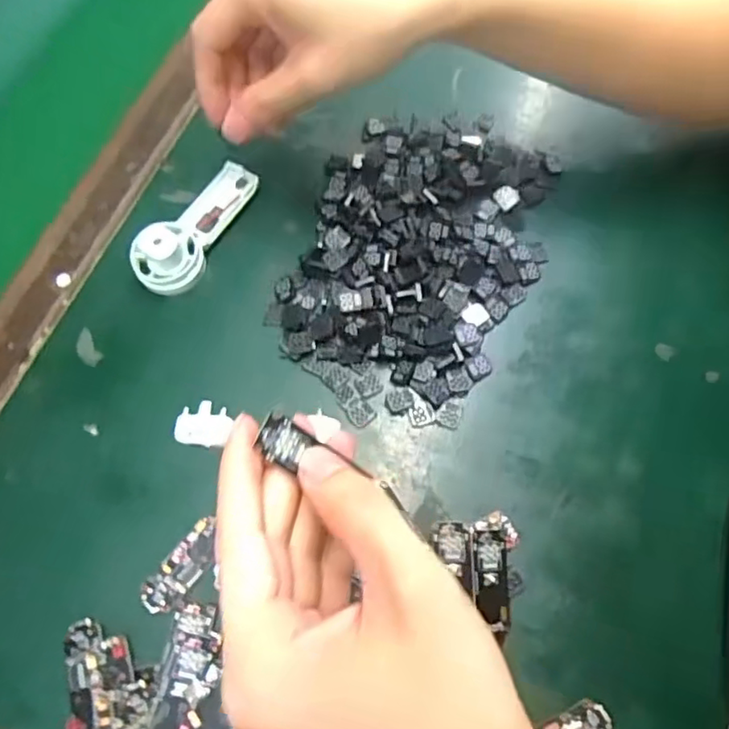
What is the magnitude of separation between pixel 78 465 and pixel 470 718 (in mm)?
246

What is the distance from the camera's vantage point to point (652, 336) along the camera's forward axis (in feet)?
1.16

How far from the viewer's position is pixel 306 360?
34.7 centimetres

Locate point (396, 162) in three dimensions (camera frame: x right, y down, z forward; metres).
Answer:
(0.020, -0.127, 0.390)

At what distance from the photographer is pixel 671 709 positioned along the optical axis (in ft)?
0.93

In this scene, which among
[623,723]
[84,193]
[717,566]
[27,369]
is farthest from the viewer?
[84,193]

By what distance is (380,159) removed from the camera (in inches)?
15.34

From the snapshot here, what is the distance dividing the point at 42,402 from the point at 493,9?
306mm

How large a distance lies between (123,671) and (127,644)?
12 millimetres

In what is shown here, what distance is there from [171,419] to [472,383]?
165 mm

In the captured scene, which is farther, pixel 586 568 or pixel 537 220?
pixel 537 220

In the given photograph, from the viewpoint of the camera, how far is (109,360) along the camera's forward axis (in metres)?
0.35

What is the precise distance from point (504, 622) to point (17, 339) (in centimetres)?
30.5

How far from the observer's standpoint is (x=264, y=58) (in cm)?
33.4

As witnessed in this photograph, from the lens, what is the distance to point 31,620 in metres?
0.30

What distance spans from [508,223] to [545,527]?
18.1 cm

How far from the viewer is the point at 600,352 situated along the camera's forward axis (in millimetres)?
349

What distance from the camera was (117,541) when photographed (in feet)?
1.02

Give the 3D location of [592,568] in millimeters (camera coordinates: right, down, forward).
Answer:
(114, 102, 308)

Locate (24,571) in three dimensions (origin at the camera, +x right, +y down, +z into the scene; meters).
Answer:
(-0.169, 0.103, 0.307)

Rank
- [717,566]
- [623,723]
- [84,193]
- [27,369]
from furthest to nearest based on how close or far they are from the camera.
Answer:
[84,193] > [27,369] > [717,566] > [623,723]

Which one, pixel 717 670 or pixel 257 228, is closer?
pixel 717 670

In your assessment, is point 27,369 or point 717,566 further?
point 27,369
